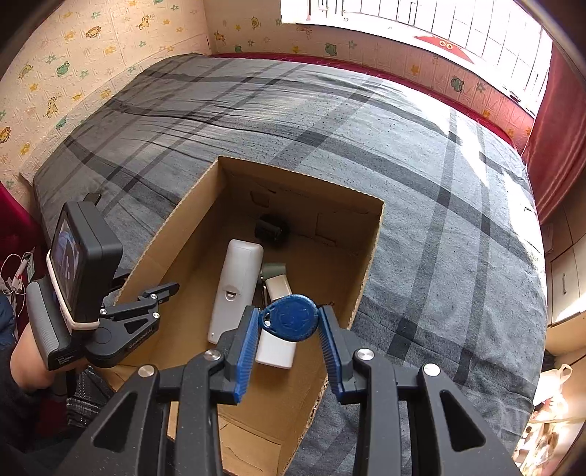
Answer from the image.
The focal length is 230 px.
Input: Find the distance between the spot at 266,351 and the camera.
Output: 23.2 centimetres.
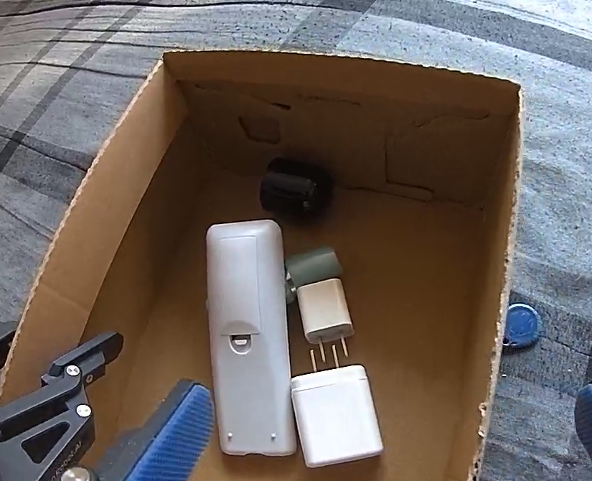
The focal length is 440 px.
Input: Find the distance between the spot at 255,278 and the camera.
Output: 24.2 centimetres.
